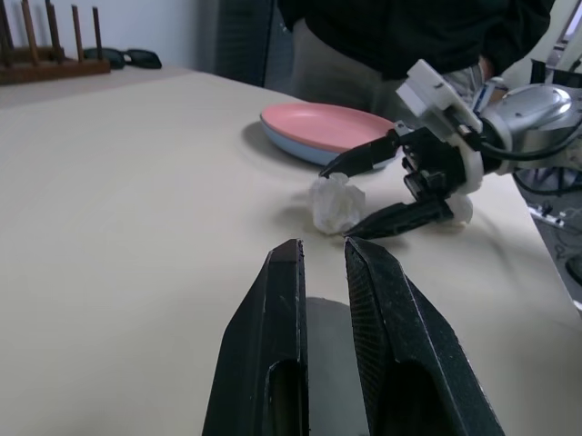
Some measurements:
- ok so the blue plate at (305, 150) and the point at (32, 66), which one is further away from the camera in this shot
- The point at (32, 66), by depth.
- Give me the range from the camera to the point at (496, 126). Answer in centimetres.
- About 28.2 centimetres.
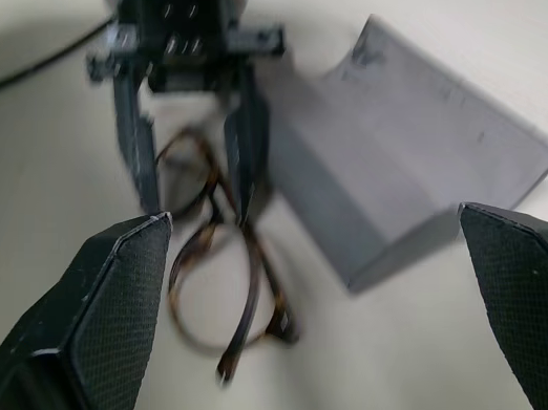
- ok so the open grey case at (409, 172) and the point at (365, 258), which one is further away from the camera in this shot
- The open grey case at (409, 172), by depth.
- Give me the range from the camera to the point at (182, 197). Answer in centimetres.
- About 21.4 centimetres.
